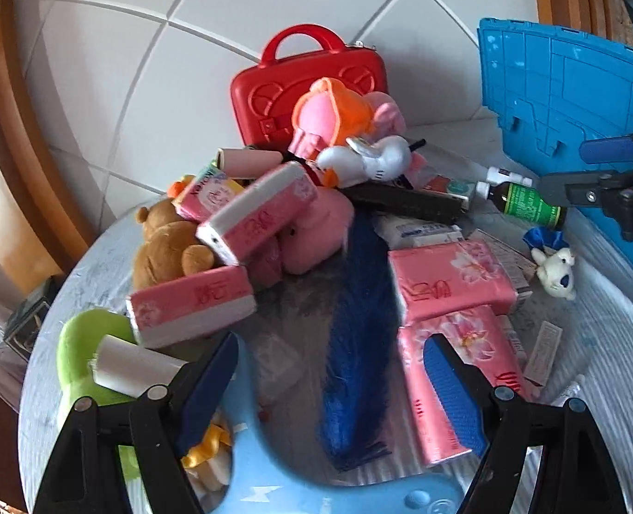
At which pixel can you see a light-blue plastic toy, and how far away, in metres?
(329, 497), 0.138 metres

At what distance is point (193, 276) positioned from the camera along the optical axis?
242 millimetres

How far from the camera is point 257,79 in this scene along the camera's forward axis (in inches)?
16.56

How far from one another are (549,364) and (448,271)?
0.141m

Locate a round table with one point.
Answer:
[616,353]

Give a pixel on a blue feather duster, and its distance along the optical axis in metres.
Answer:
(357, 317), 0.262 metres

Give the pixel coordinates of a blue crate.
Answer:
[579, 132]

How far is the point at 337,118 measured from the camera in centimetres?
33.8

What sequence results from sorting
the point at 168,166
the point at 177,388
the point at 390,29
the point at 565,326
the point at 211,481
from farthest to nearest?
1. the point at 168,166
2. the point at 390,29
3. the point at 565,326
4. the point at 211,481
5. the point at 177,388

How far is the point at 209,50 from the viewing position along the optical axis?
1.603ft

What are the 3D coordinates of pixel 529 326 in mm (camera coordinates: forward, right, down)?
(235, 227, 75)

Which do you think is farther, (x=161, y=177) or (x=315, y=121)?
(x=161, y=177)

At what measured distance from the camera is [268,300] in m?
0.336

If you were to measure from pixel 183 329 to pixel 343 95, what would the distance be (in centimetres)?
33.5

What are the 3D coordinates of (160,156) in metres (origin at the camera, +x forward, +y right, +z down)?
(0.628, -0.409, -0.262)

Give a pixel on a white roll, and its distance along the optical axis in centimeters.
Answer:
(135, 365), 18.2 centimeters

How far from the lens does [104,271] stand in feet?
1.583

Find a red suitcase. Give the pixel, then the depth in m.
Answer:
[301,81], 0.428 m

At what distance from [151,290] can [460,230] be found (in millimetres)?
364

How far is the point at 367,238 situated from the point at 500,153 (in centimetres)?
45.5

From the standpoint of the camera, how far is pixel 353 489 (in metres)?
0.138

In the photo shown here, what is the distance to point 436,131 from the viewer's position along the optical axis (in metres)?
0.638

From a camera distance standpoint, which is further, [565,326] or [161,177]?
[161,177]
